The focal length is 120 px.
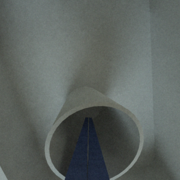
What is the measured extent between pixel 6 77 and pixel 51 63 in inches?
2.04

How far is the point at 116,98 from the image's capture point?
169mm

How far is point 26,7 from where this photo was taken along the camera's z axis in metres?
0.12

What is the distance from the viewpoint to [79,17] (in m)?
0.13

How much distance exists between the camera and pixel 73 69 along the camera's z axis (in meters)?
0.15

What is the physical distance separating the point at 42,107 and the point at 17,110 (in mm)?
29

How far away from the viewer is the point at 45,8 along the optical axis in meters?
0.13

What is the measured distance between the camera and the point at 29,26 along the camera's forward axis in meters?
0.13

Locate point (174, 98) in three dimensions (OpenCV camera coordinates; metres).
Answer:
(0.093, 0.009, 0.137)

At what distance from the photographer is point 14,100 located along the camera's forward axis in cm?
13.9

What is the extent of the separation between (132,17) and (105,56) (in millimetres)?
53

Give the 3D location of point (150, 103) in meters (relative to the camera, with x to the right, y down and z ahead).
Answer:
(0.088, 0.020, 0.180)

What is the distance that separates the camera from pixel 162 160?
19.0 cm

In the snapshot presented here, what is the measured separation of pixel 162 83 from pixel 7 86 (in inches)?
7.05

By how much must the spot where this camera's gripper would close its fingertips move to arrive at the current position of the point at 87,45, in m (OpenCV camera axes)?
(-0.001, -0.085, 0.018)

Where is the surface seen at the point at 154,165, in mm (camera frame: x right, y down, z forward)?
(108, 126, 208)

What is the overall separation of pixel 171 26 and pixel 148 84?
0.243ft

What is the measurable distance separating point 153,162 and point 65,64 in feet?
0.71

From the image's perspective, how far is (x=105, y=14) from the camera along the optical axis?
0.14 meters
